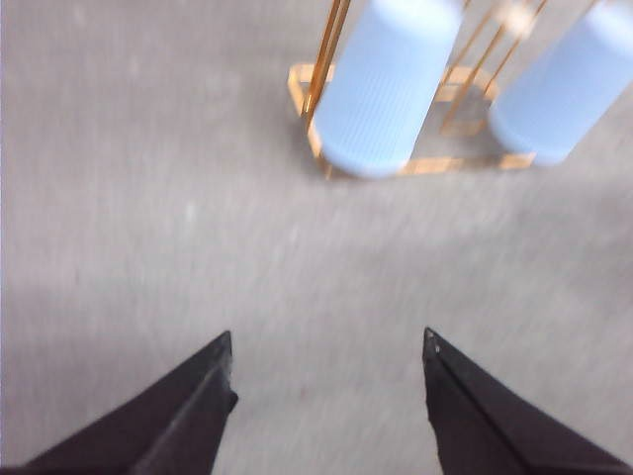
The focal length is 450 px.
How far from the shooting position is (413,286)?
1.130 feet

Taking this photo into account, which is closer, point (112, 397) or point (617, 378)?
point (112, 397)

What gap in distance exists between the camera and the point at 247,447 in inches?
10.19

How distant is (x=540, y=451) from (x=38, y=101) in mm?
398

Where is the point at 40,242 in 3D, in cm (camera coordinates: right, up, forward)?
(-18.5, -0.4, 28.9)

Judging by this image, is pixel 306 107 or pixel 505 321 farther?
pixel 306 107

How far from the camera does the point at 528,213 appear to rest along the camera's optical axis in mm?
416

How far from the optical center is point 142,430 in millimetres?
78

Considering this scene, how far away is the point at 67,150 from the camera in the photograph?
0.329 metres

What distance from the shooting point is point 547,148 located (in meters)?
0.389

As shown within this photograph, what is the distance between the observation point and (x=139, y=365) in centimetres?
26.6

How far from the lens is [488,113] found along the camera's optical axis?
480mm

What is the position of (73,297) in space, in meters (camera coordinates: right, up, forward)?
(-0.157, -0.037, 0.277)

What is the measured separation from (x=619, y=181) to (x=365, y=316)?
1.111ft

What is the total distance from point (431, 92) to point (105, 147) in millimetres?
241

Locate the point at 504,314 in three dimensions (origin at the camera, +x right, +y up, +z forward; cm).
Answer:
(13.7, -6.0, 35.2)

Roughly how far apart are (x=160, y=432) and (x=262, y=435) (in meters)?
0.203

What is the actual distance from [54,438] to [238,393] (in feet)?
0.319

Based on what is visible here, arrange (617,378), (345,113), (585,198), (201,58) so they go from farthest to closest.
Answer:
(585,198)
(201,58)
(617,378)
(345,113)

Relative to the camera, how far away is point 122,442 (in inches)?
2.93

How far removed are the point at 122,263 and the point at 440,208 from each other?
256mm

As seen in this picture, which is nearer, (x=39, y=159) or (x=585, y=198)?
(x=39, y=159)

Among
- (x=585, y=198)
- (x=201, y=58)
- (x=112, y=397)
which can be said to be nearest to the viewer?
(x=112, y=397)
